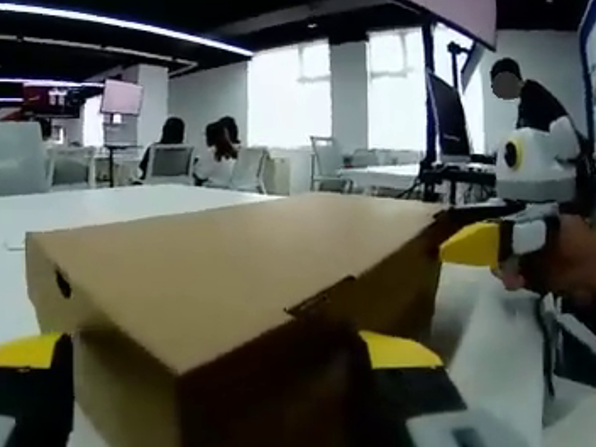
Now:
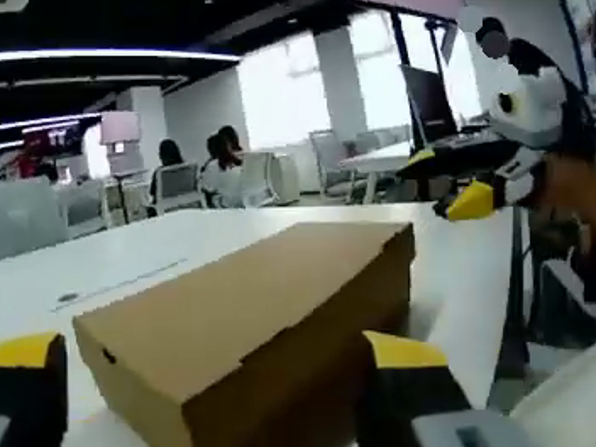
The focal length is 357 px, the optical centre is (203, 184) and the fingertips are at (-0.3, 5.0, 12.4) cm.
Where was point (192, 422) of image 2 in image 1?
[183, 417]
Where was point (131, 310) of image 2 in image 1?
[103, 241]
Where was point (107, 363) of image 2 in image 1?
[59, 294]
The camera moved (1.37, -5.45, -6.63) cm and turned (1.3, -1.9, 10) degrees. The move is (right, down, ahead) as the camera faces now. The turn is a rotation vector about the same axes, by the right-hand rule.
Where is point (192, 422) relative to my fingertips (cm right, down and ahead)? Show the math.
In image 1: (183, 417)
Lens distortion: too large to triangulate
Depth ~ 14.3 cm
Right of the camera ~ -0.5 cm
Down from the camera ~ 11.4 cm
From the fingertips = (right, down, depth) - fingertips = (-0.5, 11.4, 14.3) - (-0.3, 5.0, 12.4) = (-0.2, 6.4, 1.9) cm
Is that point where the fingertips would close? no
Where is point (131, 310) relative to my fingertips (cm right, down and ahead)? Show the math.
In image 1: (103, 241)
Lens distortion: too large to triangulate
Depth ~ 25.7 cm
Right of the camera ~ -5.5 cm
Down from the camera ~ 9.7 cm
From the fingertips = (right, down, depth) - fingertips = (-5.5, 9.7, 25.7) - (-0.3, 5.0, 12.4) = (-5.2, 4.7, 13.3) cm
Is that point where the fingertips would close? no
